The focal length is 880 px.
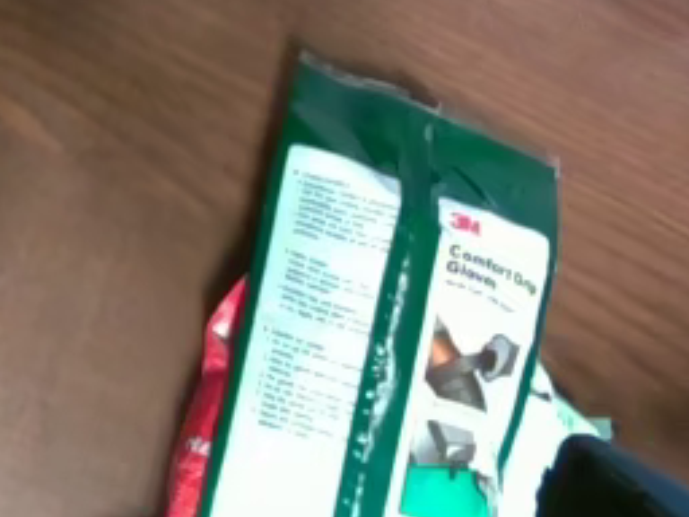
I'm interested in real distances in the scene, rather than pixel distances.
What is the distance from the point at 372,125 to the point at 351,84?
0.072 feet

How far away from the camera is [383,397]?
367 mm

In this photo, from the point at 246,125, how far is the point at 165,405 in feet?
0.43

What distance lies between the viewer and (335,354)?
1.193ft

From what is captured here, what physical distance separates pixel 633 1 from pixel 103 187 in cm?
30.0

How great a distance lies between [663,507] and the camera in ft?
0.28

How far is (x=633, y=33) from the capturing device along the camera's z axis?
1.614ft

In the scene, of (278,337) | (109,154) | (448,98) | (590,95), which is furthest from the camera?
(590,95)

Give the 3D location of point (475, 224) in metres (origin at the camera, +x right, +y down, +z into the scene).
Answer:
(0.053, -0.015, 0.396)

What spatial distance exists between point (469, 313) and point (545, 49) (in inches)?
6.35

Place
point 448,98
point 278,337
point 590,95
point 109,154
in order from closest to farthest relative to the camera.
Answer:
point 278,337
point 109,154
point 448,98
point 590,95

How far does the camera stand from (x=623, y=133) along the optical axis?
481 millimetres

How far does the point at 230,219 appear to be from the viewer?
15.70 inches

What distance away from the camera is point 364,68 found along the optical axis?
0.43m

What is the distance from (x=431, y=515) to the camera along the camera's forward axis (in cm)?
36.9

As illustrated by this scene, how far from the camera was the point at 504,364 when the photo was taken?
39.6 centimetres

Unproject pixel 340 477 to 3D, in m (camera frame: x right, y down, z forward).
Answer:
(-0.003, 0.084, 0.355)

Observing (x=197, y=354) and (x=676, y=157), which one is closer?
(x=197, y=354)

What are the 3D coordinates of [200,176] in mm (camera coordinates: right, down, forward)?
(-66, -37, 396)

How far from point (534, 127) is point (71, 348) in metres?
0.25

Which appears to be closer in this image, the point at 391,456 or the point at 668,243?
the point at 391,456

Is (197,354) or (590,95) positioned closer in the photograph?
(197,354)

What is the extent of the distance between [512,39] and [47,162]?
0.24 metres
